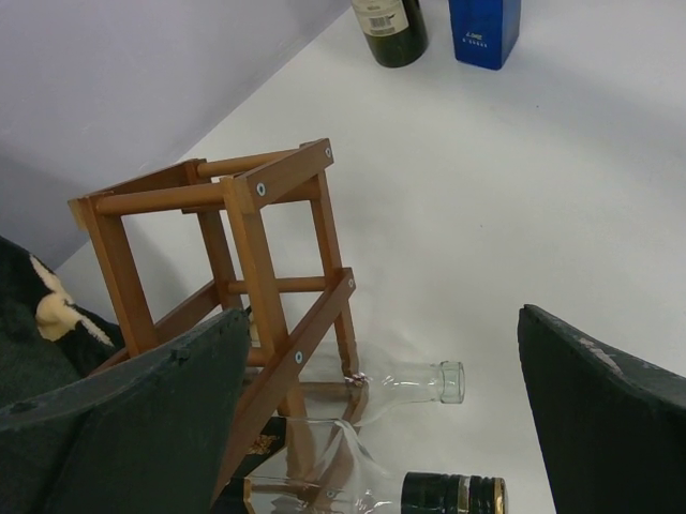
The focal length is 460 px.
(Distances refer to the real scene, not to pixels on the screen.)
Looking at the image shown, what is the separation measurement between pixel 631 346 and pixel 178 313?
0.363m

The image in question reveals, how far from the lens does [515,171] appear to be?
0.457 metres

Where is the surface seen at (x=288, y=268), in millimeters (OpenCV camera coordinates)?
(-57, 12, 513)

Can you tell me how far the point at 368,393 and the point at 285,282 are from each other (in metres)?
0.120

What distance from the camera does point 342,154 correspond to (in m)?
0.554

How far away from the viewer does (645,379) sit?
0.265 ft

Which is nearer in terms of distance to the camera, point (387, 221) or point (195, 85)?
point (387, 221)

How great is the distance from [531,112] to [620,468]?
0.469m

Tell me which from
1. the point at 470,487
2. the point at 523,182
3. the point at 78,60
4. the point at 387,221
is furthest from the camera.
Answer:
the point at 78,60

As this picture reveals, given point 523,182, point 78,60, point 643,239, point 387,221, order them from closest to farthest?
point 643,239 < point 523,182 < point 387,221 < point 78,60

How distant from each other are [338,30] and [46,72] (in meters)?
0.358

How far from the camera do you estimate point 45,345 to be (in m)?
0.388

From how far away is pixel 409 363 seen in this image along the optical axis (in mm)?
415

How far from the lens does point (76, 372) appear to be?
38.9 cm

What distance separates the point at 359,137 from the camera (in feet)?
1.823

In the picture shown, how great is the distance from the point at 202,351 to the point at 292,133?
0.520 metres

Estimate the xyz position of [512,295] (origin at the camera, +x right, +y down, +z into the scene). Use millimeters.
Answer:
(154, 34, 406)

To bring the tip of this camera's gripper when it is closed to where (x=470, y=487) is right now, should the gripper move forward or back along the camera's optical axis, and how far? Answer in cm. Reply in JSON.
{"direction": "forward", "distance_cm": 7.3}

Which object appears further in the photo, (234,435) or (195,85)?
(195,85)

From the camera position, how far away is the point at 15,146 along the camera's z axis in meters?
0.557

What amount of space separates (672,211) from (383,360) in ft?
0.958

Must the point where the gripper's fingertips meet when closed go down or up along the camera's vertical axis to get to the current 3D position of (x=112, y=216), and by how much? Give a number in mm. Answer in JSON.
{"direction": "up", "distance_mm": 44}

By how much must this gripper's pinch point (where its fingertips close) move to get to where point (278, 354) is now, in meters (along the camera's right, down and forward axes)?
(-0.051, 0.040, 0.134)

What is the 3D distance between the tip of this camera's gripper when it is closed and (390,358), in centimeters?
28.9

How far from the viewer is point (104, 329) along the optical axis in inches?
15.86

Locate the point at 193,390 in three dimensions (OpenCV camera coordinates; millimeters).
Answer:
(-34, 31, 110)

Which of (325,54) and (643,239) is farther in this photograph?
(325,54)
